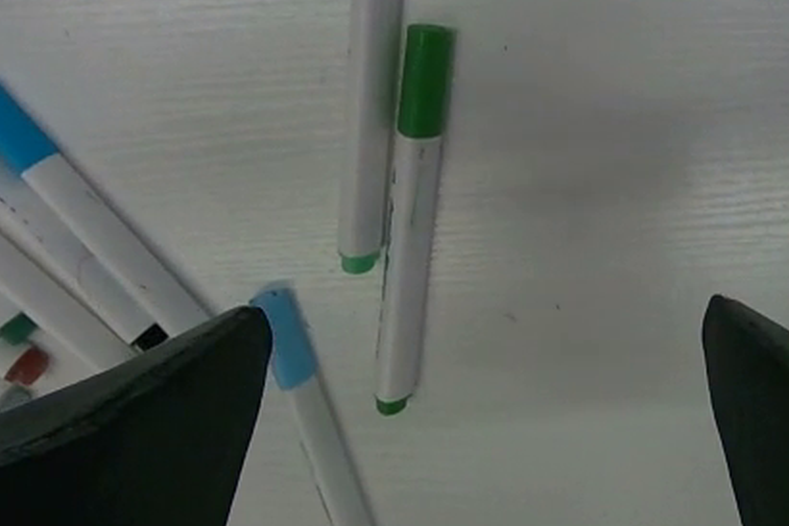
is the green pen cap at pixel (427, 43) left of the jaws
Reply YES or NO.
YES
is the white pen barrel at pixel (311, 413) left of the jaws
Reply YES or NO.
YES
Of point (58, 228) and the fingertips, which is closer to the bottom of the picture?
the fingertips
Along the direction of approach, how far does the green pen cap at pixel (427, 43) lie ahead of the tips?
9.1 cm
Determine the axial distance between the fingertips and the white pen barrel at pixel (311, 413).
3.2 cm
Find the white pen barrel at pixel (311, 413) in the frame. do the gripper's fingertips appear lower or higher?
higher
